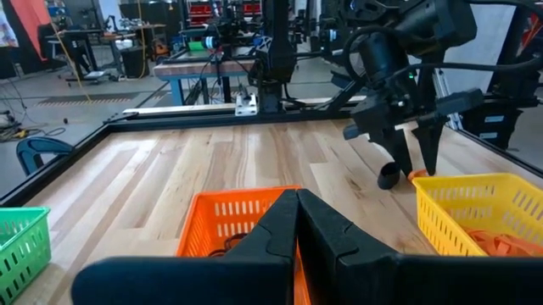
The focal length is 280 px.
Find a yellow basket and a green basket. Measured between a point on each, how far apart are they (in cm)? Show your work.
Yellow basket: pixel (490, 202), depth ≈ 29.7 cm
Green basket: pixel (25, 248), depth ≈ 24.7 cm
Offset in the image plane ≈ 46.4 cm
Depth offset = 29.7 - 24.7 = 5.0 cm
Straight-line distance = √(offset in the image plane² + depth offset²) = √(46.4² + 5.0²) = 46.7 cm
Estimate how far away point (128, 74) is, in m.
5.164
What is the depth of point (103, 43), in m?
4.866
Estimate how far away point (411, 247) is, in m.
0.281
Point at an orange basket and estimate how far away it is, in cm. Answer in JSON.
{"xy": [226, 212], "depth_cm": 28.8}
